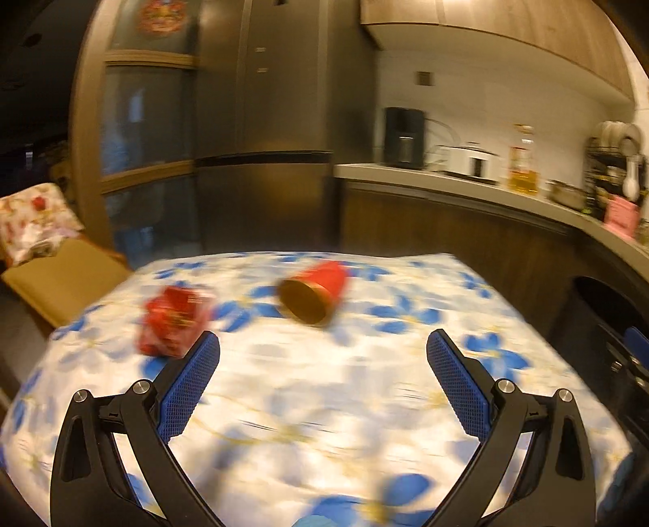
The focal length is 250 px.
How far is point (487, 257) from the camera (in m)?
0.770
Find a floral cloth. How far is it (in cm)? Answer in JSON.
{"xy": [336, 425], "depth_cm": 17.5}
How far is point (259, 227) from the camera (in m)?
1.004
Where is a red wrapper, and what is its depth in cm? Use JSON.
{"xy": [177, 317], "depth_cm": 19.5}
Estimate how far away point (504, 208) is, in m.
0.682
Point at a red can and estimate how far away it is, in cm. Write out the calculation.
Pixel: (309, 297)
Opposite edges: (285, 311), (344, 284)
Span in the image = sqrt((344 - 285)^2 + (311 - 284)^2) = 65 px
True span ≈ 8.0 cm
Distance = focal length * true span / span in the image = 250 * 8.0 / 65 = 30.8 cm
